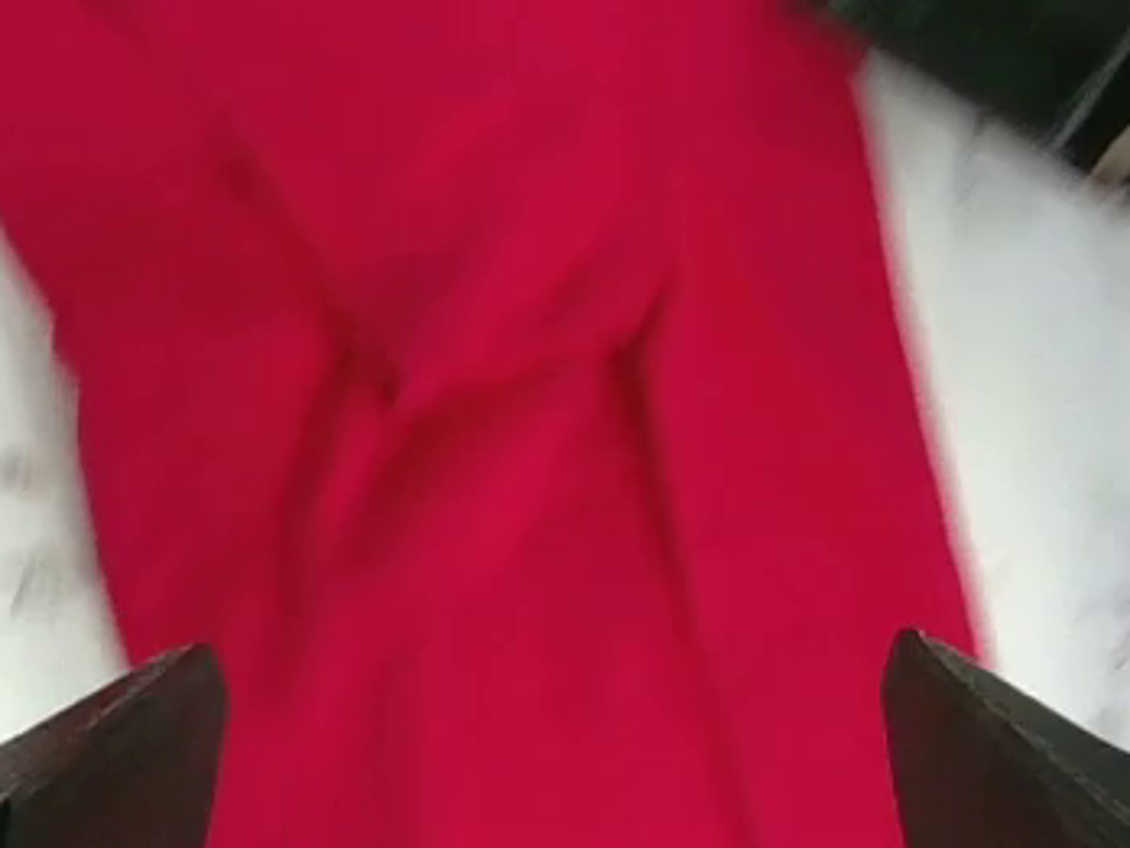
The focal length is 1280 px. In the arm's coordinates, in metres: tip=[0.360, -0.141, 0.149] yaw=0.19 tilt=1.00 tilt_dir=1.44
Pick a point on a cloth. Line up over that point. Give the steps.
Cloth: at (407, 125)
Going straight down, the gripper lands at: (266, 632)
Gap right in the picture: about 0.030 m
Gap up in the picture: about 0.114 m
Picture right, in the arm's axes = (cos(yaw), sin(yaw)) = (cos(0.19), sin(0.19)) = (0.982, 0.189)
Picture up, in the arm's axes = (-sin(yaw), cos(yaw)) = (-0.189, 0.982)
Move = gap right * picture right + gap up * picture up = 0.030 * (0.982, 0.189) + 0.114 * (-0.189, 0.982) = (0.008, 0.118) m
New position = tip + move = (0.360, -0.141) + (0.008, 0.118) = (0.368, -0.023) m
Length of the move = sqrt(0.008^2 + 0.118^2) = 0.118 m
Already lined up (within 0.02 m)? 0.118 >= 0.02, so no
